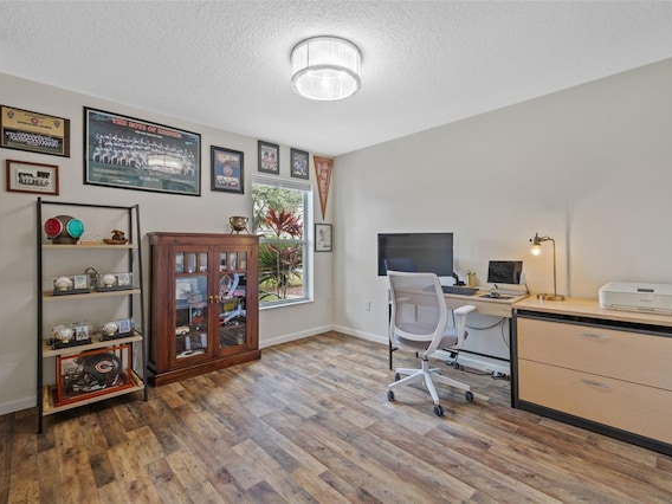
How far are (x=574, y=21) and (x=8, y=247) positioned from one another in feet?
13.0

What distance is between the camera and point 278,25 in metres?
1.88

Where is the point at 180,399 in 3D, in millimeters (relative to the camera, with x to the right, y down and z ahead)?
(-1218, 1153, 2591)

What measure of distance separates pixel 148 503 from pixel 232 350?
1.78 meters

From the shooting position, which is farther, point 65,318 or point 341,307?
point 341,307

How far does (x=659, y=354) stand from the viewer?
1.85 metres

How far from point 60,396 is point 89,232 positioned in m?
1.25

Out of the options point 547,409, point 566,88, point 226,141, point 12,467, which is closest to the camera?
point 12,467

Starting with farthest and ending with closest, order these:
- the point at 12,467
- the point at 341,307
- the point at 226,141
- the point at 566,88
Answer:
the point at 341,307
the point at 226,141
the point at 566,88
the point at 12,467

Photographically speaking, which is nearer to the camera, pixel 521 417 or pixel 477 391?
pixel 521 417

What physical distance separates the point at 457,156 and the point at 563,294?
1.60 meters

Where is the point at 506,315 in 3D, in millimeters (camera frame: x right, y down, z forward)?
(1273, 471, 2454)

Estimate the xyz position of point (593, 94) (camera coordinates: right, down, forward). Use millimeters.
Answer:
(1988, -1220, 2543)

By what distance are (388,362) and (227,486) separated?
201 centimetres

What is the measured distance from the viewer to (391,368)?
3.16 metres

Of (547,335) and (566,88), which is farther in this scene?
(566,88)

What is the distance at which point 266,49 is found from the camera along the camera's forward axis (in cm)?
210

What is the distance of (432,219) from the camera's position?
3568mm

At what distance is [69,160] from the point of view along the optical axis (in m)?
2.65

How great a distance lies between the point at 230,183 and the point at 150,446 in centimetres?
250

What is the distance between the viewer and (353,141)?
3.95 m

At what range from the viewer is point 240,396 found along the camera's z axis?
8.58ft

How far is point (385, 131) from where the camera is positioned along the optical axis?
364 centimetres
